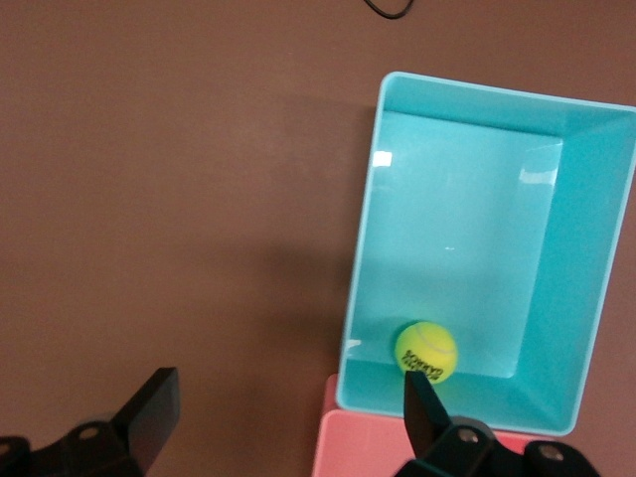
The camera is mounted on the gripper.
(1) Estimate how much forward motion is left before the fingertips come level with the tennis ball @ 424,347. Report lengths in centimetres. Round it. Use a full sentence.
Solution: The approach depth from the fingertips to the tennis ball @ 424,347 is about 25 centimetres.
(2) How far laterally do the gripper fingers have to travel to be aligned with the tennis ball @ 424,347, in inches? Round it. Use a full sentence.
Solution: The off-center distance of the tennis ball @ 424,347 from the gripper centerline is 5 inches to the right.
